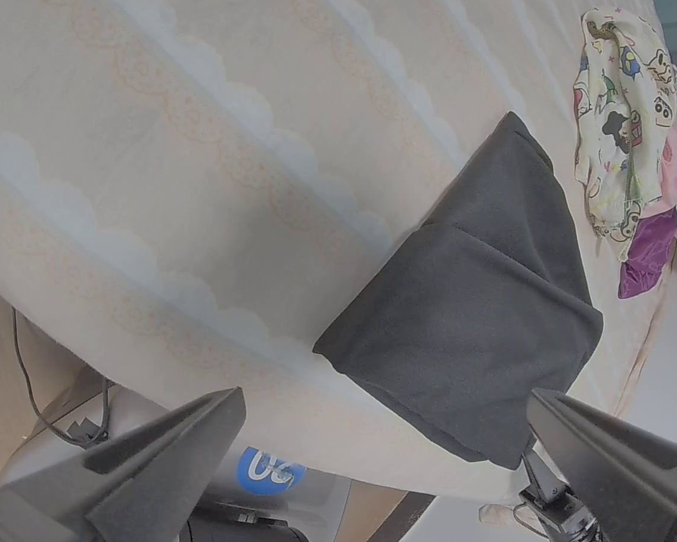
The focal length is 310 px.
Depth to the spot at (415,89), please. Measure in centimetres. 15.4 cm
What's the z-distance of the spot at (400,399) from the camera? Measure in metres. 0.176 m
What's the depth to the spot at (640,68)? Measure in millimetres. 202 mm
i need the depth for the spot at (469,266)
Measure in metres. 0.174 m
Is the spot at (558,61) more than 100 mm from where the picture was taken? Yes
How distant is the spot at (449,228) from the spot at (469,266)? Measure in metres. 0.028 m
